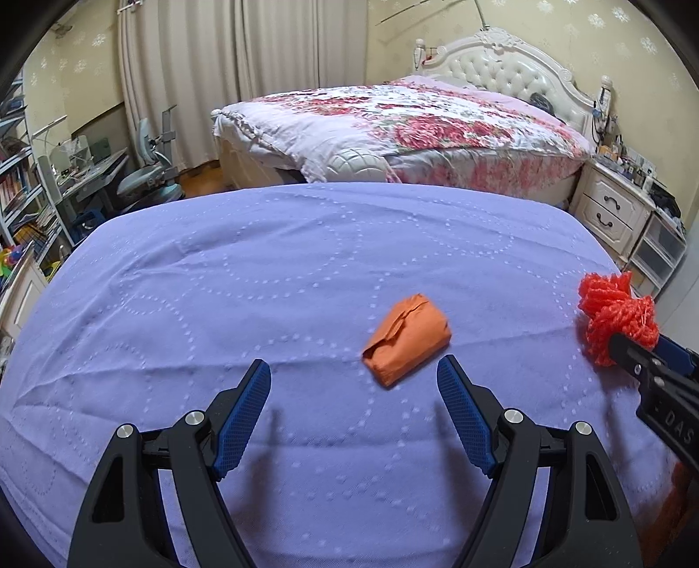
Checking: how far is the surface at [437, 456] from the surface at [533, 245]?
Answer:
Around 209 millimeters, point to point.
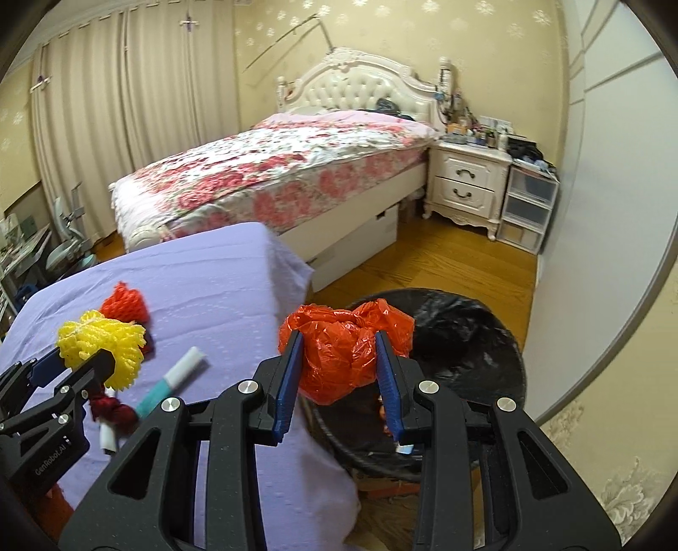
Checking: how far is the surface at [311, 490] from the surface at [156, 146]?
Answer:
Around 3068 millimeters, point to point.
